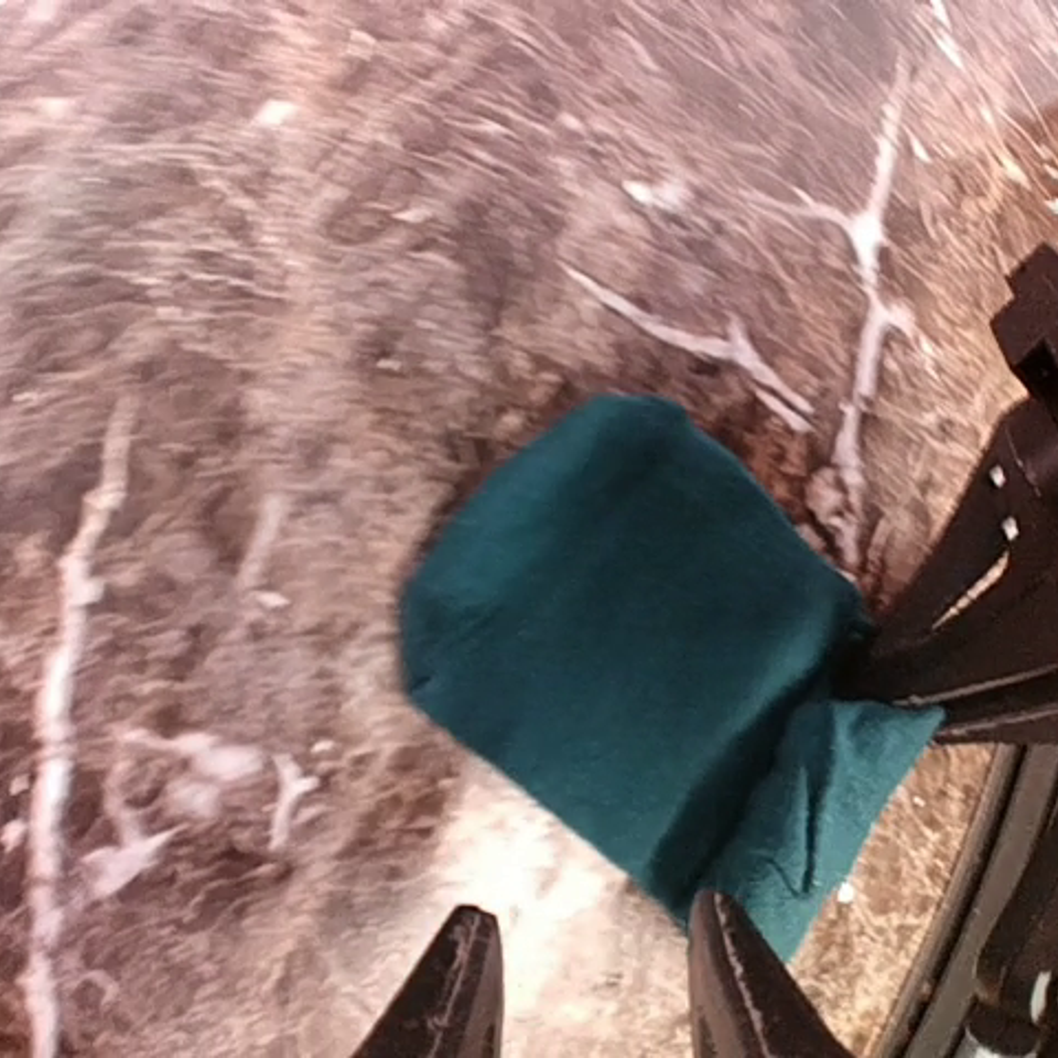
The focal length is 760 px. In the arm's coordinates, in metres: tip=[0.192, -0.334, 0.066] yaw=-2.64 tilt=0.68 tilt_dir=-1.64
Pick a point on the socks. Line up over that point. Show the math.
Socks: pixel (631, 629)
Going straight down, the gripper lands at: (480, 832)
Offset right in the picture ~ 0.030 m
Offset up in the picture ~ 0.040 m
Picture right, in the arm's axes = (cos(yaw), sin(yaw)) = (cos(-2.64), sin(-2.64)) = (-0.877, -0.481)
Picture up, in the arm's axes = (-sin(yaw), cos(yaw)) = (0.481, -0.877)
Move = offset right * picture right + offset up * picture up = 0.030 * (-0.877, -0.481) + 0.040 * (0.481, -0.877) = (-0.007, -0.050) m
Goal = tip + move = (0.192, -0.334) + (-0.007, -0.050) = (0.185, -0.384) m
Distance to move = sqrt((-0.007)**2 + (-0.050)**2) = 0.050 m
Lined up before the move (within 0.02 m)? 0.050 >= 0.02, so no
